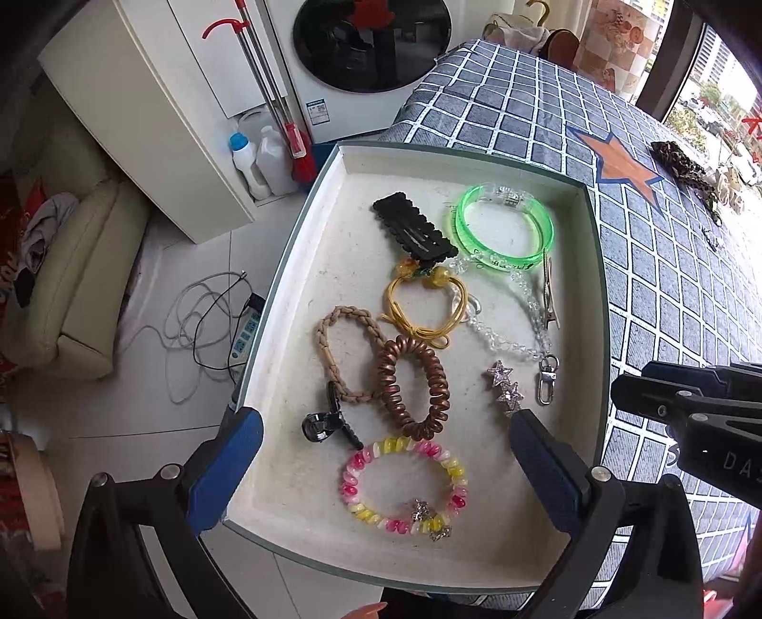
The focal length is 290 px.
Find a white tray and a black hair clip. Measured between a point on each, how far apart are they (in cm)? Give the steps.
White tray: pixel (339, 258), depth ≈ 21.0 cm
Black hair clip: pixel (318, 426), depth ≈ 15.6 cm
Gap across the image ≈ 10.6 cm
Depth gap = 21.0 - 15.6 = 5.4 cm
Total distance = √(gap across the image² + depth gap²) = √(10.6² + 5.4²) = 11.9 cm
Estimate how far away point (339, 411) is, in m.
0.161
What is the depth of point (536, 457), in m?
0.082
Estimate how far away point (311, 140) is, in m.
0.971
